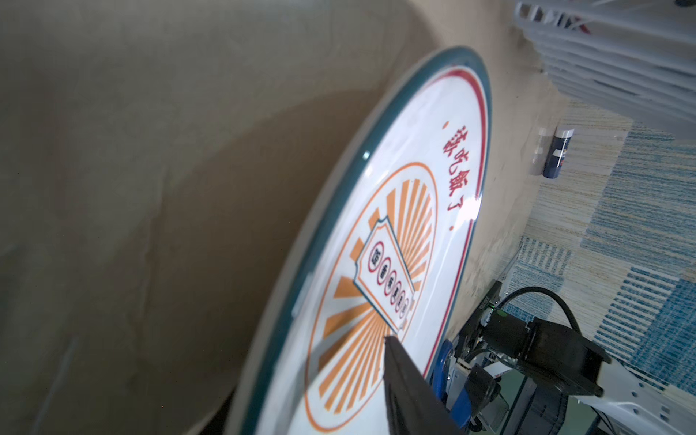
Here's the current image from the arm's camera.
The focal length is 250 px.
distance camera the surface at (461, 212)
Answer: around 17.7 cm
When you look at this picture and think about how far things are from the camera, which would you say is nearer, the surface at (184, 388) or the surface at (325, 404)?
Answer: the surface at (184, 388)
Distance to the surface at (470, 83) exceeds distance to the surface at (130, 330) by how much?
Answer: around 4.4 cm
distance from camera to the surface at (413, 240)?
Answer: around 13.3 cm
